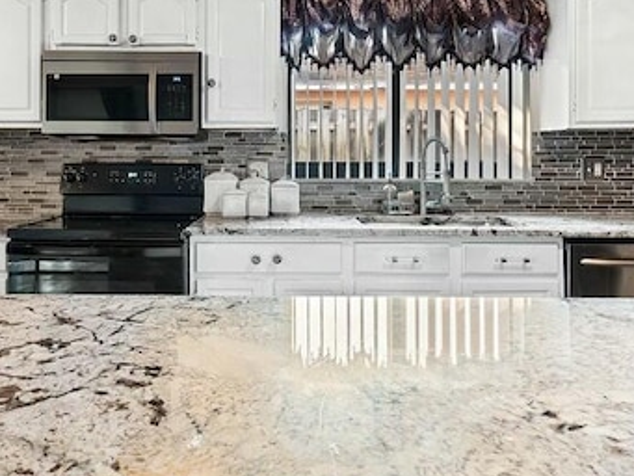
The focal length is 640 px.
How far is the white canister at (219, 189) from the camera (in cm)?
342.1
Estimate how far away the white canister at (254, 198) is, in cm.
329.7
